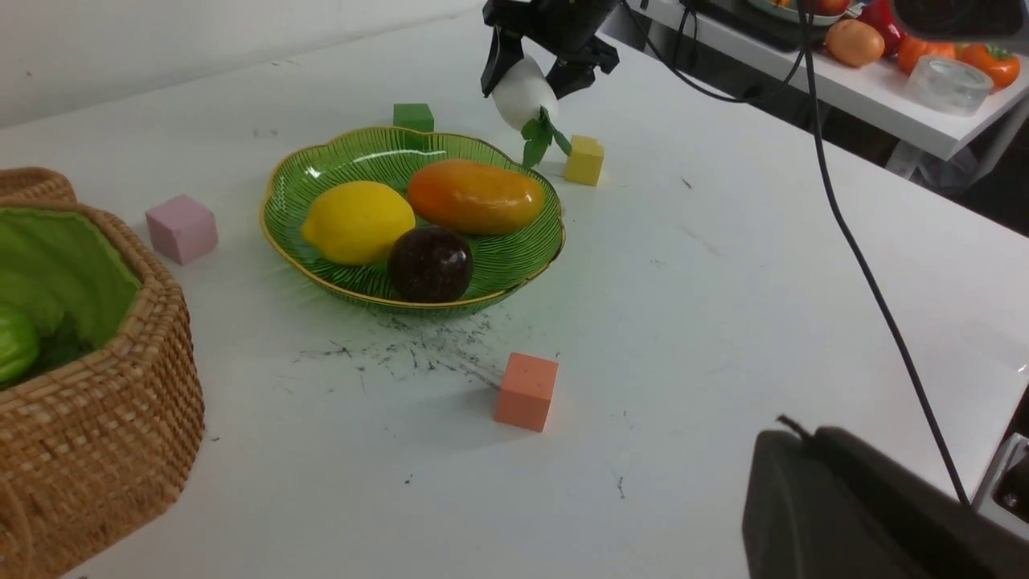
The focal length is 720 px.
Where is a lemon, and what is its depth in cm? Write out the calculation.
Location: (358, 214)
Edge pixels: (325, 258), (388, 186)
Size in the image = √((388 − 325)² + (258 − 186)²) = 96 px
Actual size ≈ 7.3 cm
Distance = focal length × actual size ÷ size in the image = 720 × 7.3 ÷ 96 = 54.8 cm
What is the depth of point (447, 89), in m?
0.832
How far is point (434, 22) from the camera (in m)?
0.963
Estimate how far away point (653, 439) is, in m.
0.496
